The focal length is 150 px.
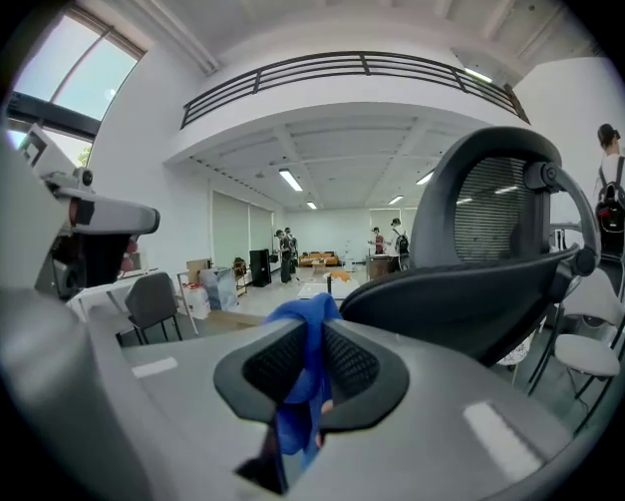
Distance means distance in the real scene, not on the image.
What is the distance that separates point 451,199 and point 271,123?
1991 mm

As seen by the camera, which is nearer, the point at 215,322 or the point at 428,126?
the point at 428,126

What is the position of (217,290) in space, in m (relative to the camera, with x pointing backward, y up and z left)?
(-2.463, -0.745, 1.728)

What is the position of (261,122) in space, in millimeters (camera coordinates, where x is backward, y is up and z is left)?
(-1352, 1456, 591)

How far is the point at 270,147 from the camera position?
224.5 cm

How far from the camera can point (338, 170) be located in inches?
128.18

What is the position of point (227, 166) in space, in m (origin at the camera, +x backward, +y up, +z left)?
(-2.706, 1.776, 1.813)

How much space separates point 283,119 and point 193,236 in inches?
104.49

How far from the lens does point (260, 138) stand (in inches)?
77.17

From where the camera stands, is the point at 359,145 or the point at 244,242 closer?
the point at 359,145

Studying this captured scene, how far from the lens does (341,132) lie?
1.900 m

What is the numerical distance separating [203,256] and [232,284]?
0.885 metres

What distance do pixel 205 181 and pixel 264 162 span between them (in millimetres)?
1375

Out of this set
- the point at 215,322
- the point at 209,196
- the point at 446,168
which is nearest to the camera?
the point at 446,168

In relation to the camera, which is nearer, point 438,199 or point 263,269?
point 438,199

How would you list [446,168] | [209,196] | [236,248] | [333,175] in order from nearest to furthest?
[446,168], [209,196], [333,175], [236,248]

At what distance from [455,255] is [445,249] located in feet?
0.044

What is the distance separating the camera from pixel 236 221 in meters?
4.089

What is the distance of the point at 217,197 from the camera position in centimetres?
323.7

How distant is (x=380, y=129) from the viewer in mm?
1746

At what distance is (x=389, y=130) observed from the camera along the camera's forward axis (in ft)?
5.701

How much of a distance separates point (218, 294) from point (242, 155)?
103.12 inches

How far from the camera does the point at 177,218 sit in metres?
2.158
